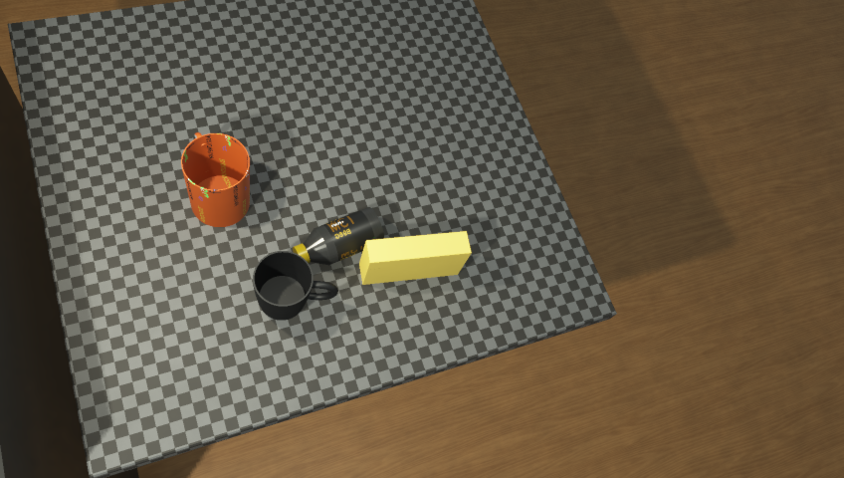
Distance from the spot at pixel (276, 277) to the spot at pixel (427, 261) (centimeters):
21.4
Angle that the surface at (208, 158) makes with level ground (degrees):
89
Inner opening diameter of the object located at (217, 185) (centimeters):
8.4
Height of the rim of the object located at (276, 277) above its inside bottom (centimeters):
7.2
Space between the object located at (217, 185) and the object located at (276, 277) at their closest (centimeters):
9.3
